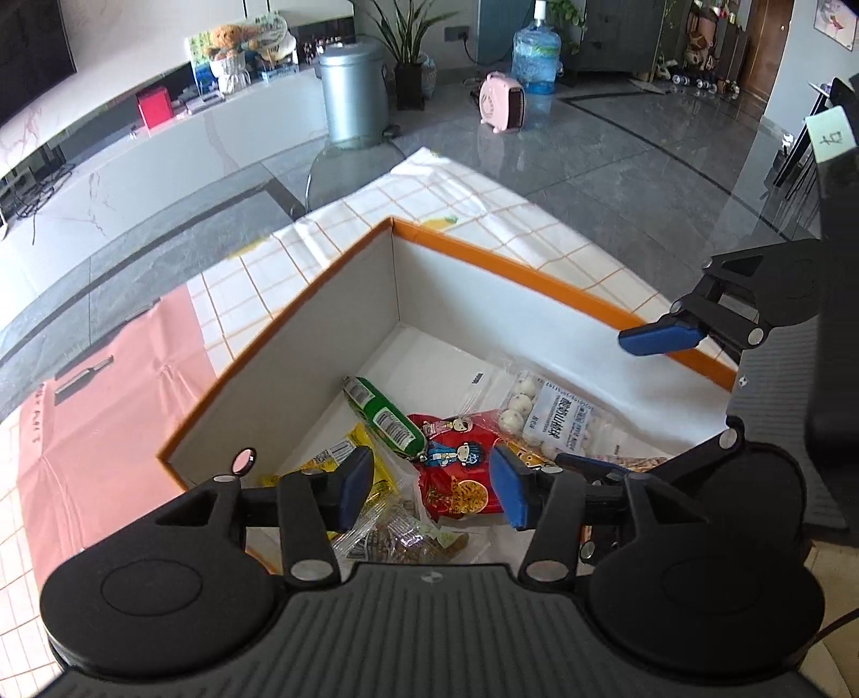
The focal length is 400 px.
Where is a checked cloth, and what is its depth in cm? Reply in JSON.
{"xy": [483, 204], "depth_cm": 46.1}
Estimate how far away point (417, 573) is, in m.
0.059
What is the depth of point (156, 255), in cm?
107.6
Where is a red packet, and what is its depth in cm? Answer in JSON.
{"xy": [461, 473], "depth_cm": 24.2}
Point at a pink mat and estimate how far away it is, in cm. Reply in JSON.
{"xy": [108, 387], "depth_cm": 30.8}
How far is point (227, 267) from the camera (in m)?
0.396
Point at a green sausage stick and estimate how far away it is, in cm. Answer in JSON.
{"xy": [384, 419], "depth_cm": 26.5}
